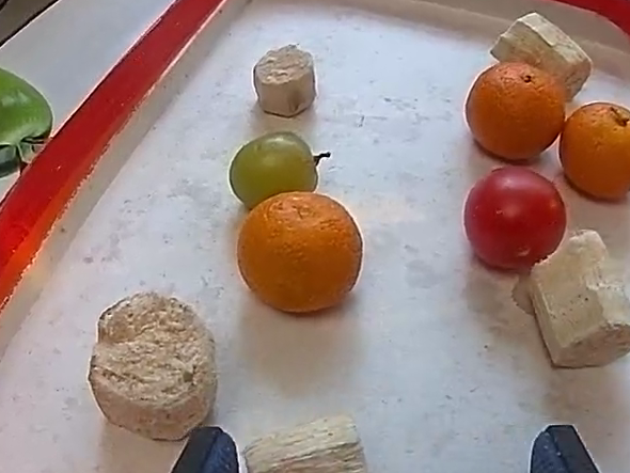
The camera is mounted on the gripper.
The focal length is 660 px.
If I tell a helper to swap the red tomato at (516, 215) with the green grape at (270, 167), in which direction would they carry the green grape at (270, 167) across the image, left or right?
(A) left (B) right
B
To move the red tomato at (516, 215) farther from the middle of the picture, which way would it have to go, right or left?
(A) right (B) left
A
